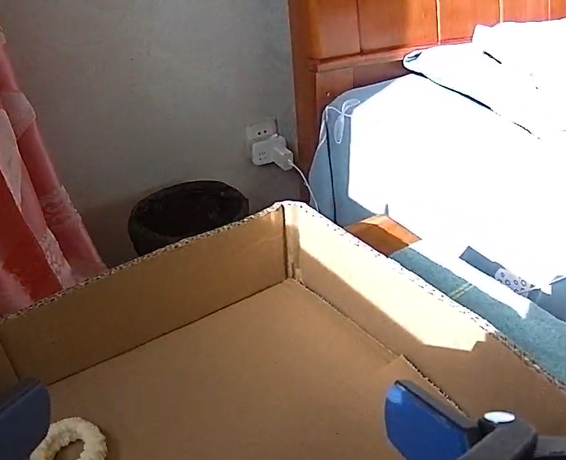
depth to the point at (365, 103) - 106.1 centimeters
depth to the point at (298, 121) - 123.3 centimeters
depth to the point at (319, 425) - 28.2 centimeters
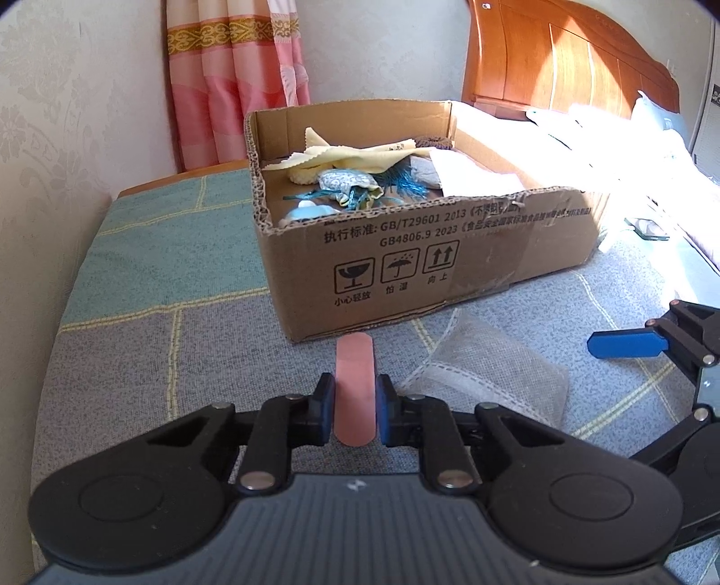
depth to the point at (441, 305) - 20.1 centimeters
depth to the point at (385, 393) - 10.9 centimeters
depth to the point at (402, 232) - 15.0 centimeters
